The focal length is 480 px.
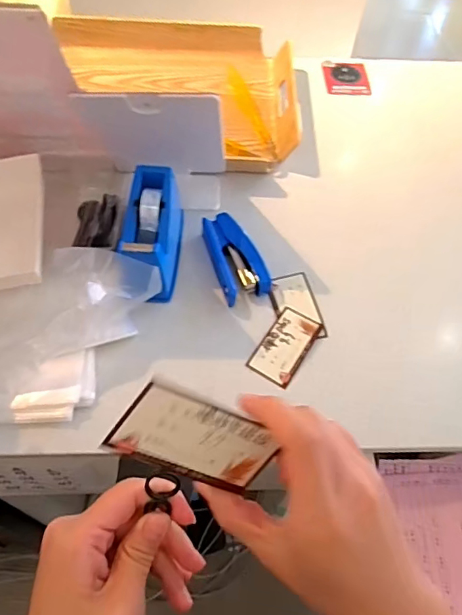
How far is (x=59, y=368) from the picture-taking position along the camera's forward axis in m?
0.487

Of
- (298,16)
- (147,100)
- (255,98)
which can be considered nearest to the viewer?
(147,100)

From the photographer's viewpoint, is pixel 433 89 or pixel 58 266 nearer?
pixel 58 266

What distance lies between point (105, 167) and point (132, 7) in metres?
1.724

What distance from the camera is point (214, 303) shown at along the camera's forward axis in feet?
1.803

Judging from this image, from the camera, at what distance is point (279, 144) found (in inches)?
26.87

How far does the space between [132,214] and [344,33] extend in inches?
74.13

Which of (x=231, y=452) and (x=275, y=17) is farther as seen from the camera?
(x=275, y=17)

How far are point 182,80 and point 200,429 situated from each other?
0.673 metres

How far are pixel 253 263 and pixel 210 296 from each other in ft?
0.202

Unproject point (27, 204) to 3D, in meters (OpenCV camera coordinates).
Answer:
(-0.225, -0.114, 0.530)

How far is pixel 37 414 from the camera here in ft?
1.532

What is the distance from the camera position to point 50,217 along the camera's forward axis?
64.2 cm

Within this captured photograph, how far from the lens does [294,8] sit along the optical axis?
1.976m

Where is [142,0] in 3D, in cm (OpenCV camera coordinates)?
(-36.6, -126.1, 197.7)

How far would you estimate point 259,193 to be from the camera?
0.653 m

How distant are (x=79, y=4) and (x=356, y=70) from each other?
5.346 ft

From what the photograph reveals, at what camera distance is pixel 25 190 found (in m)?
0.527

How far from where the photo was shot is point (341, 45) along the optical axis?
79.55 inches

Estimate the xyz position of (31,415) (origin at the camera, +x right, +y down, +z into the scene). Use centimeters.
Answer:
(-19.3, 10.5, 46.7)

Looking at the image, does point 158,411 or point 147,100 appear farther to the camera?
point 147,100

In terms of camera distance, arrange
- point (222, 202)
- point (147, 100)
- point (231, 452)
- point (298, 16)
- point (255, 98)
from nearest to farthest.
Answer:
point (231, 452) < point (147, 100) < point (222, 202) < point (255, 98) < point (298, 16)

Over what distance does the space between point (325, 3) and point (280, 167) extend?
64.87 inches
